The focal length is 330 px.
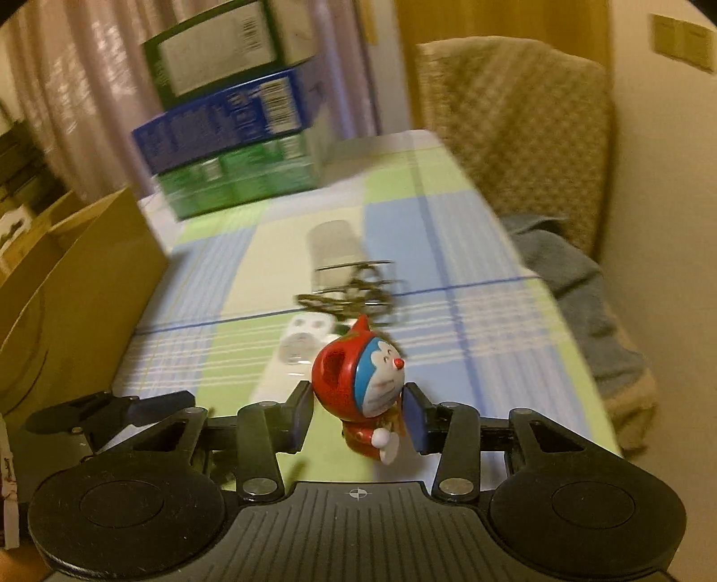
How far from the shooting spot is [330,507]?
0.172ft

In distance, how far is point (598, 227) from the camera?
719 millimetres

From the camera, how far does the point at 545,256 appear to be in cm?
54.5

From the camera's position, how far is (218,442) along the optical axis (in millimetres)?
84

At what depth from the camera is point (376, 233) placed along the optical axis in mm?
373

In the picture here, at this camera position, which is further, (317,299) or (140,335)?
(140,335)

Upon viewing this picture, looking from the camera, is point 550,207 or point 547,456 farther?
point 550,207

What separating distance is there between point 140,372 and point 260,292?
0.514ft

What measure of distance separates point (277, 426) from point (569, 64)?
75.6cm

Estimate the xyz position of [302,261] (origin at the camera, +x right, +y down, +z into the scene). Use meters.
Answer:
(-0.059, -0.053, 0.362)

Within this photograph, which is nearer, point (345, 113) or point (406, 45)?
point (406, 45)

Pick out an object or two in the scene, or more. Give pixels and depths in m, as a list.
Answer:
- glossy red figurine [365,384]: 0.124 m

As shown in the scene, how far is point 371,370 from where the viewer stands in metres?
0.125

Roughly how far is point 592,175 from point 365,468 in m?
0.749

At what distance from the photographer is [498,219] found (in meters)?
0.636

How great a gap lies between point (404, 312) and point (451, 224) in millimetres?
143

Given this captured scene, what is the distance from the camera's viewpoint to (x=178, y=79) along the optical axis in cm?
33.8

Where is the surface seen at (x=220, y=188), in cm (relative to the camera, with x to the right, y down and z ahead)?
(-21.4, -19.0, 47.0)
